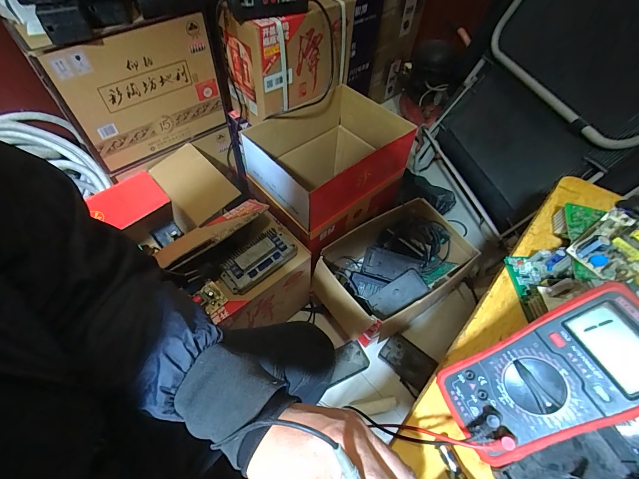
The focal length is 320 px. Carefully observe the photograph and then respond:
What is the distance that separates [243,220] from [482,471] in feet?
1.96

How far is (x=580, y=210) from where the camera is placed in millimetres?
454

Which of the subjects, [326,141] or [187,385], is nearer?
[187,385]

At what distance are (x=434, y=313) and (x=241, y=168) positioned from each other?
780 millimetres

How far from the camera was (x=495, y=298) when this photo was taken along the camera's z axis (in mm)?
412

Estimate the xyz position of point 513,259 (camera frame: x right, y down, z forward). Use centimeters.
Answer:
(26.1, 2.7, 43.9)

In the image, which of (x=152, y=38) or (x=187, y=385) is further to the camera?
(x=152, y=38)

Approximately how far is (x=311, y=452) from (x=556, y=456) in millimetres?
257

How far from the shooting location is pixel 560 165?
76.2 centimetres

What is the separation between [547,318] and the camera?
11.59 inches

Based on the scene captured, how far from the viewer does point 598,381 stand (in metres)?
0.27

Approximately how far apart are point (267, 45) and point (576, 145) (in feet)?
2.36

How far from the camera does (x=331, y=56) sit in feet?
2.75

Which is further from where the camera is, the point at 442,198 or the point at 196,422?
the point at 442,198

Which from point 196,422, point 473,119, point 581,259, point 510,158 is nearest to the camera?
point 196,422

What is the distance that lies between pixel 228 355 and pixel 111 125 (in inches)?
28.63

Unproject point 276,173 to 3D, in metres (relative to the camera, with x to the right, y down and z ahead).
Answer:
(-0.104, -0.156, 0.747)

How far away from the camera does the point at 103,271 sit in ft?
0.89

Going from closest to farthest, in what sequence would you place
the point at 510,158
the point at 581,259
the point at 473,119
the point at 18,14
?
1. the point at 581,259
2. the point at 18,14
3. the point at 510,158
4. the point at 473,119

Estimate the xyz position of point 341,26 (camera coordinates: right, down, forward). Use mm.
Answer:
(54, -541, 809)

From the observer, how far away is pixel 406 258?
91.4 centimetres

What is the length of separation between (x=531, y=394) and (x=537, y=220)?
0.988 feet

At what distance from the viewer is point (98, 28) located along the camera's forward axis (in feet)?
2.00
